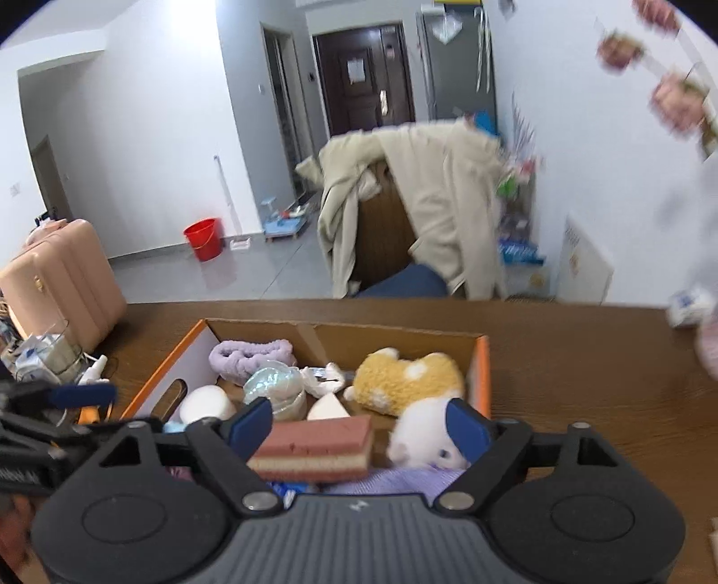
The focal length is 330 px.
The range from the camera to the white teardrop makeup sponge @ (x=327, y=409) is 0.32 m.
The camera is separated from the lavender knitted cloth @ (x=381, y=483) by 0.22 m.
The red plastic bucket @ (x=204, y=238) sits 2.59 m from the camera.
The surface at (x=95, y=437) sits 0.11 m from the camera.
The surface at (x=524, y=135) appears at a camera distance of 1.49 m.
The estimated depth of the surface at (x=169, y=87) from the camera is 1.89 m.
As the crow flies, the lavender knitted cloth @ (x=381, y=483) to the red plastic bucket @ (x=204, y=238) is 2.86 m.
